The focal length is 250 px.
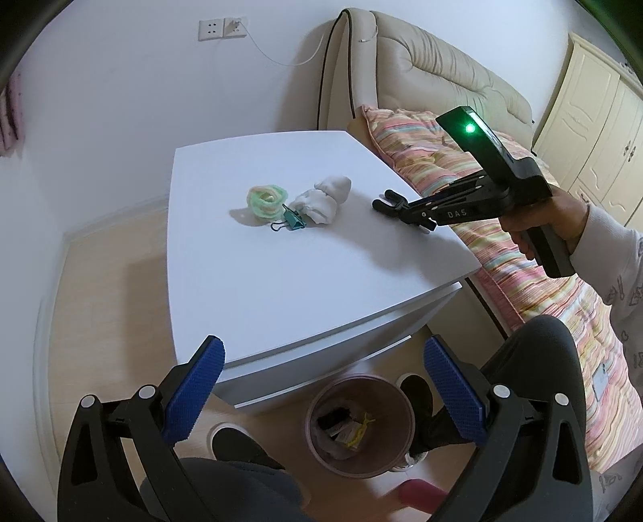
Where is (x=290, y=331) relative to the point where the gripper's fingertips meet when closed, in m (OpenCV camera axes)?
(-0.026, 0.012, 0.057)

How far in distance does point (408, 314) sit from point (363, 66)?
0.79 meters

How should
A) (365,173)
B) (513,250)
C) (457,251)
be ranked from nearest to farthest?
(457,251), (365,173), (513,250)

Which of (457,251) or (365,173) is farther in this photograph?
(365,173)

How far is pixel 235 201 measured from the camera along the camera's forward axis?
0.27m

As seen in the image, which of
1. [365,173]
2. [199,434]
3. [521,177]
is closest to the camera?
[521,177]

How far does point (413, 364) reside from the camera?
673mm

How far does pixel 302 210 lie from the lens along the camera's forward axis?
0.25 m

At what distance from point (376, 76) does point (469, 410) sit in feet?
3.02

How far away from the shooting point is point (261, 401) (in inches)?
13.61

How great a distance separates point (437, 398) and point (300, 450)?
0.42 meters

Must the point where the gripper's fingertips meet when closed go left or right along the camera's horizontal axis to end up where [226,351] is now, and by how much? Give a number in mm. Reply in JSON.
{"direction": "left", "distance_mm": 72}

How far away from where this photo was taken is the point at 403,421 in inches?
16.38

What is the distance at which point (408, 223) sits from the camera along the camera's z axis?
0.956 ft

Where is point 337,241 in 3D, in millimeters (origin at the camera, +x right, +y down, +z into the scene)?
(14, -32, 256)

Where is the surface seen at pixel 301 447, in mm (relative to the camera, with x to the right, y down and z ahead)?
(-55, 433, 493)

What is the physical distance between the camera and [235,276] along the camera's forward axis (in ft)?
0.69

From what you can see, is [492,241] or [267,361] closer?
[267,361]

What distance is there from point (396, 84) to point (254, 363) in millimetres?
887

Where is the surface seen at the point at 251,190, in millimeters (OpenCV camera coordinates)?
(-74, -83, 235)

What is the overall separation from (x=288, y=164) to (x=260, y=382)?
29.9 centimetres

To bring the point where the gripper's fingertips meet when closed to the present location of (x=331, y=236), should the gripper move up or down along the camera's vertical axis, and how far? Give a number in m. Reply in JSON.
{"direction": "up", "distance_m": 0.072}

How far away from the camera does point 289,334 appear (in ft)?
0.61

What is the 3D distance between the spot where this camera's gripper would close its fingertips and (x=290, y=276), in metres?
0.10

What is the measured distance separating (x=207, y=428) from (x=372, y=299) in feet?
1.87

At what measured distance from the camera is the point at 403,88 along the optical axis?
0.64m

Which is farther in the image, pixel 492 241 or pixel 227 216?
pixel 492 241
